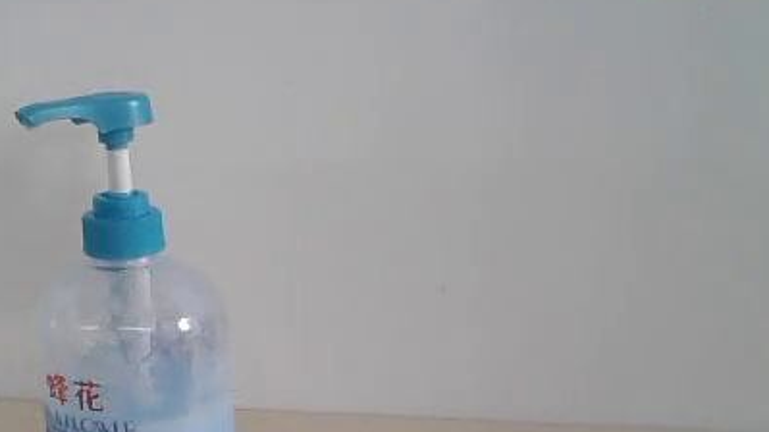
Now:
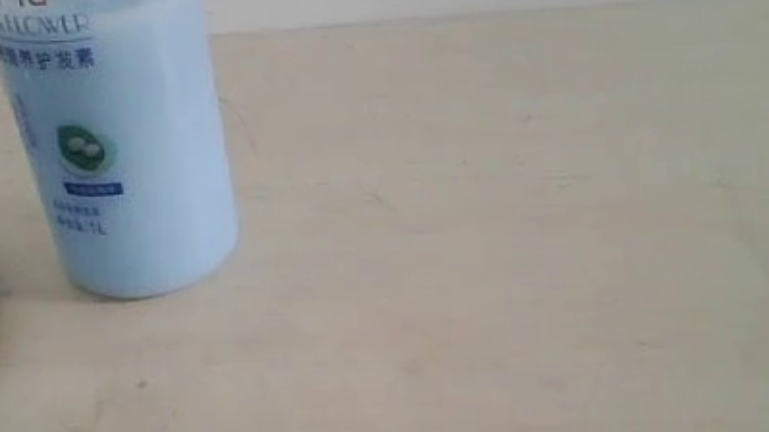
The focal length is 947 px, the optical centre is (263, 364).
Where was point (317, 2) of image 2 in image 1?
[332, 392]
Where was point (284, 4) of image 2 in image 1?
[303, 391]
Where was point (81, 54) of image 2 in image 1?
out of view
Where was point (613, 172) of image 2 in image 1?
out of view
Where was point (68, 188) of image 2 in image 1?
out of view
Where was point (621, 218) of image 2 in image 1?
out of view
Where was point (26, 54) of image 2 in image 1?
out of view
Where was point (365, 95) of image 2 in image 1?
out of view
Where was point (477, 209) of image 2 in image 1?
out of view
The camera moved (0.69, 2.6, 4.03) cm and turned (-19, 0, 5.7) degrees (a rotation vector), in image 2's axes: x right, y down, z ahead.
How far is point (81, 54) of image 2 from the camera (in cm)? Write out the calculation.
Same point in image 1: out of view, so can't triangulate
Depth: about 36.0 cm
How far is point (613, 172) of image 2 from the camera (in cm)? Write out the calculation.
Same point in image 1: out of view, so can't triangulate
Depth: about 46.6 cm
